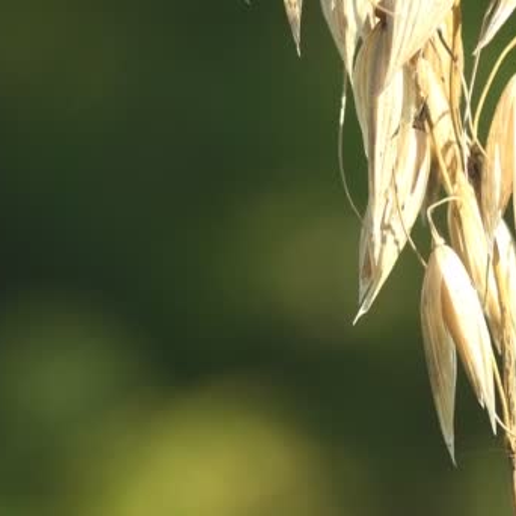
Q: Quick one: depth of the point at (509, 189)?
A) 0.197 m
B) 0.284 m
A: A
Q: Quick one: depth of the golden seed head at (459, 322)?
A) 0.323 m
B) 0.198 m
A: B
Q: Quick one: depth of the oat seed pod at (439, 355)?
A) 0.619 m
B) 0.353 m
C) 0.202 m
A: C
